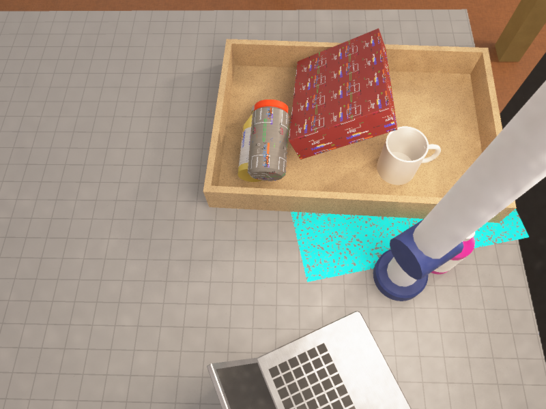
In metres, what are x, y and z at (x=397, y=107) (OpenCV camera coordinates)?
(0.291, -0.227, 1.013)

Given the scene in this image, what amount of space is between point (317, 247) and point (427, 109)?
1.407 feet

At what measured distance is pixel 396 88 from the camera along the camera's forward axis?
103.6cm

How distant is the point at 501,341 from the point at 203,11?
1043 mm

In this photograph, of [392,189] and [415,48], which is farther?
[415,48]

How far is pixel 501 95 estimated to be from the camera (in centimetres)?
214.1

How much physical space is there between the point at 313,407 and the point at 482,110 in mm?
719

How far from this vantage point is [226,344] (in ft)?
2.642

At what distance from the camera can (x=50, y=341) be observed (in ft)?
2.677

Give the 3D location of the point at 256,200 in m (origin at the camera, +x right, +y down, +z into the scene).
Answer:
(-0.034, -0.008, 0.875)

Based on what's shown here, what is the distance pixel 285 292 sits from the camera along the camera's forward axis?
2.766 ft

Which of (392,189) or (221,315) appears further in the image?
(392,189)

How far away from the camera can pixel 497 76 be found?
2.191 m

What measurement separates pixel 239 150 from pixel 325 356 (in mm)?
471

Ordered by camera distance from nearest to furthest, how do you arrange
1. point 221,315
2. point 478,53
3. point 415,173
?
point 221,315 < point 415,173 < point 478,53

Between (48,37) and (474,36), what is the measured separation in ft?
6.825

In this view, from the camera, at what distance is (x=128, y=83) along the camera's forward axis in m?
1.067

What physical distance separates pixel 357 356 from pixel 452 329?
188mm

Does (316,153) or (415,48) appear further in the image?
(415,48)

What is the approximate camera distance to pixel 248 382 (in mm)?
688

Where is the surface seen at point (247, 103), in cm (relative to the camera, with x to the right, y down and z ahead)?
(-6.1, -23.8, 102.8)

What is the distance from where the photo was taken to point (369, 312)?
82.3 cm

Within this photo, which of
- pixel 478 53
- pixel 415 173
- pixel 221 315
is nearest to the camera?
pixel 221 315
